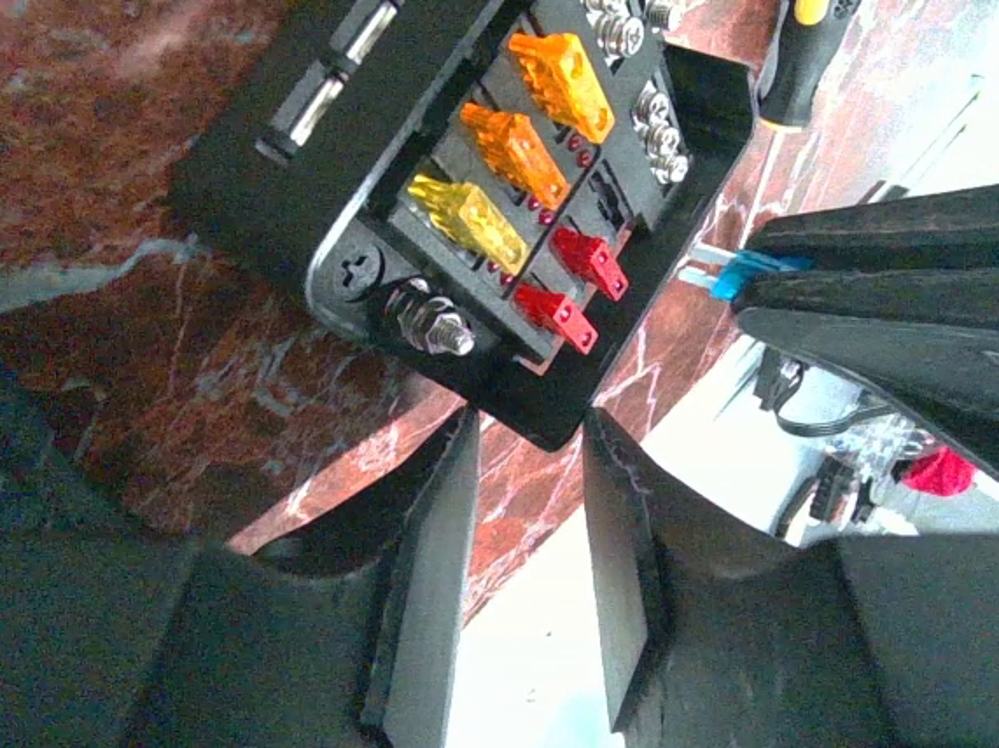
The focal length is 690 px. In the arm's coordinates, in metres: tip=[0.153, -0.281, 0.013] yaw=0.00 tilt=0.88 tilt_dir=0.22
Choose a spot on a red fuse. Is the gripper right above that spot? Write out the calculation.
Red fuse: pixel (586, 254)
Spot straight below the gripper: (503, 412)
Offset right in the image ≈ 0.011 m
Offset up in the image ≈ 0.041 m
Image right, in the arm's axes = (cos(yaw), sin(yaw)) = (cos(0.00), sin(0.00)) = (1.000, 0.000)
Image up, in the arm's axes = (-sin(yaw), cos(yaw)) = (0.000, 1.000)
Move = offset right × image right + offset up × image up = 0.011 × (1.000, 0.000) + 0.041 × (0.000, 1.000) = (0.011, 0.041) m
Goal = tip + move = (0.153, -0.281) + (0.011, 0.041) = (0.164, -0.240) m
Distance to move = √(0.011² + 0.041²) = 0.042 m
Lined up (within 0.02 m)? 0.042 ≥ 0.02, so no
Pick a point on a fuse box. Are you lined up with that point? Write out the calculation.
Fuse box: pixel (469, 154)
Spot straight below the gripper: (503, 412)
Offset right in the image ≈ -0.010 m
Offset up in the image ≈ 0.067 m
Image right, in the arm's axes = (cos(yaw), sin(yaw)) = (cos(0.00), sin(0.00)) = (1.000, 0.000)
Image up, in the arm's axes = (-sin(yaw), cos(yaw)) = (0.000, 1.000)
Move = offset right × image right + offset up × image up = -0.010 × (1.000, 0.000) + 0.067 × (0.000, 1.000) = (-0.010, 0.067) m
Goal = tip + move = (0.153, -0.281) + (-0.010, 0.067) = (0.143, -0.214) m
Distance to move = √((-0.010)² + 0.067²) = 0.068 m
Lined up (within 0.02 m)? 0.068 ≥ 0.02, so no
